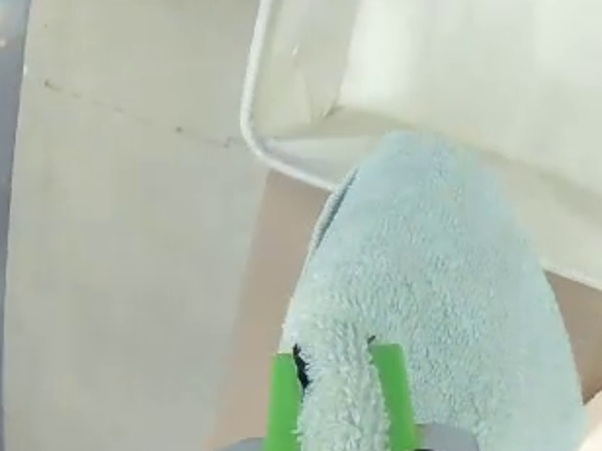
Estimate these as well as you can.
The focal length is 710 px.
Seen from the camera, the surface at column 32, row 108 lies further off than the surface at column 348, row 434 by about 1.6 m.
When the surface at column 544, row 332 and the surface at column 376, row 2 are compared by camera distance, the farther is the surface at column 376, row 2.
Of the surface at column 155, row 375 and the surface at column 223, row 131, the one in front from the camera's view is the surface at column 223, row 131.
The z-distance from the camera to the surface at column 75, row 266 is 1.9 m.
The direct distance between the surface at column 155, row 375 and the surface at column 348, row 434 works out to 1.8 m.
